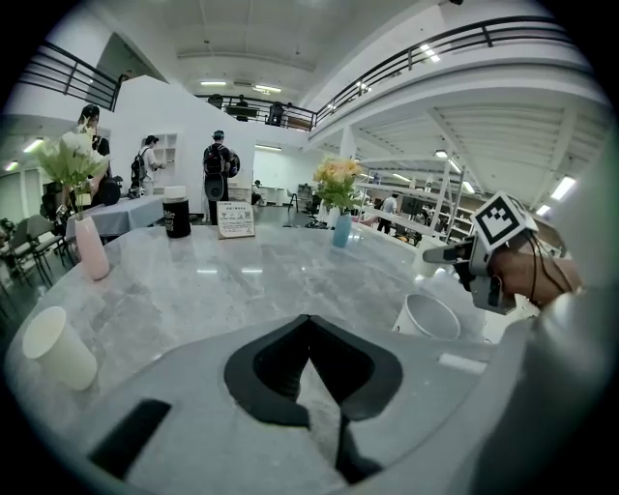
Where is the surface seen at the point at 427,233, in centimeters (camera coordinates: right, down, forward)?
(135.0, -12.5, 142.5)

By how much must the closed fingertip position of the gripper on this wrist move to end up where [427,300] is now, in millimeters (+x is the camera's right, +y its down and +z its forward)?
(145, 20, 45)

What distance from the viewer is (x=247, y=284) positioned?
0.260 metres

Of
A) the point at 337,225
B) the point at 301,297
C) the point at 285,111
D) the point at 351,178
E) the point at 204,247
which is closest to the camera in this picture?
the point at 301,297

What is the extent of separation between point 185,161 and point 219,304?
369.5cm

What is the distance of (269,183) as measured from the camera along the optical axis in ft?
16.005

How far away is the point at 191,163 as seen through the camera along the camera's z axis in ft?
7.665

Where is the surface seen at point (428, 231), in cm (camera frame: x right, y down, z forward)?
(133.5, -14.4, 137.6)

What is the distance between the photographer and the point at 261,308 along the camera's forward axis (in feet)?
0.703

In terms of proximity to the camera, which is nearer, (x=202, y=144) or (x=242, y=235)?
(x=242, y=235)

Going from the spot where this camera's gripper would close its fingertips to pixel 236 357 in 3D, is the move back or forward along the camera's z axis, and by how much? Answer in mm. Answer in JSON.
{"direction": "back", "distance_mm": 57}

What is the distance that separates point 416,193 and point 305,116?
4711mm

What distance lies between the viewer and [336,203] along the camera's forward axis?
46.8 centimetres

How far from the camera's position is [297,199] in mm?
5139

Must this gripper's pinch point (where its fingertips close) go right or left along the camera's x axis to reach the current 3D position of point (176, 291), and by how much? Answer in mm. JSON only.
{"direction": "left", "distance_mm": 242}

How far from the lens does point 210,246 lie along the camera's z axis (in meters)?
0.370

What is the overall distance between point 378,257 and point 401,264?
86mm

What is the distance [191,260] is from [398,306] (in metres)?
0.469

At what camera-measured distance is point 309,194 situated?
5.183 meters

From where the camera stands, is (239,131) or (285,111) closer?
(239,131)

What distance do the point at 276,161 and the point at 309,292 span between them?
5460mm

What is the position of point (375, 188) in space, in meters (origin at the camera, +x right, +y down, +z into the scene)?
(1.066, -0.917, 2.174)

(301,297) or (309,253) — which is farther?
(309,253)

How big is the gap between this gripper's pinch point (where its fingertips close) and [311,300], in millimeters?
151

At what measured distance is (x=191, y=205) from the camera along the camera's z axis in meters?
2.611

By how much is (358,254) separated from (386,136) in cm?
417.6

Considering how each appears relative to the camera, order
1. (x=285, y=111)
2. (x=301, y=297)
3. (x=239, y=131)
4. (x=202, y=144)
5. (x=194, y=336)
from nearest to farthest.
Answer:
(x=194, y=336) → (x=301, y=297) → (x=202, y=144) → (x=239, y=131) → (x=285, y=111)
